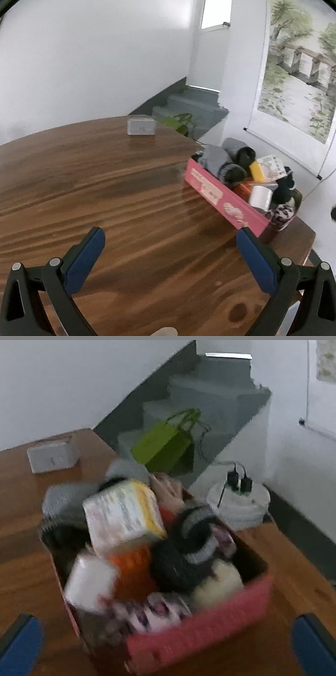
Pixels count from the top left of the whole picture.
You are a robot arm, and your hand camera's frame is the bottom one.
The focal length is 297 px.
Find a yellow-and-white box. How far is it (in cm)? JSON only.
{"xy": [123, 515], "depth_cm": 23.0}
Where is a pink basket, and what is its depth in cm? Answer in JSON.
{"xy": [201, 635], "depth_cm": 23.2}
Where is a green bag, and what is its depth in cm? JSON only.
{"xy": [169, 442], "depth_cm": 131.2}
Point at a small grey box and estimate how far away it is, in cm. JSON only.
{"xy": [53, 456], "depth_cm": 62.4}
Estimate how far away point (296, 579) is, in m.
0.731
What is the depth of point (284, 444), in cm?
133.6
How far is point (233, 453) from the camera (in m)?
1.457
